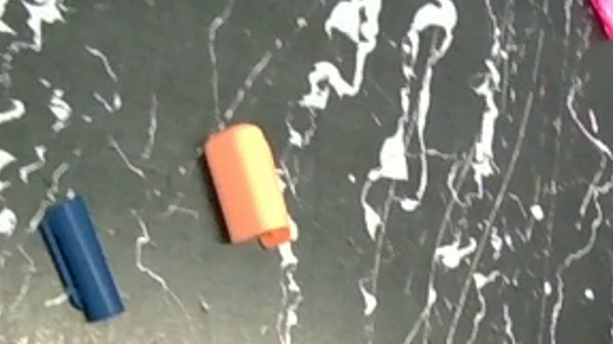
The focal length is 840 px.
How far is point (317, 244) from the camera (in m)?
0.333
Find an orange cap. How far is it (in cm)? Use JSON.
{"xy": [250, 184], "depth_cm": 29.9}
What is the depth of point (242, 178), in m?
0.299
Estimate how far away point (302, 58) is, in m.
0.338
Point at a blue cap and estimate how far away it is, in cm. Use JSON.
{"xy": [82, 257], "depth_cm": 27.5}
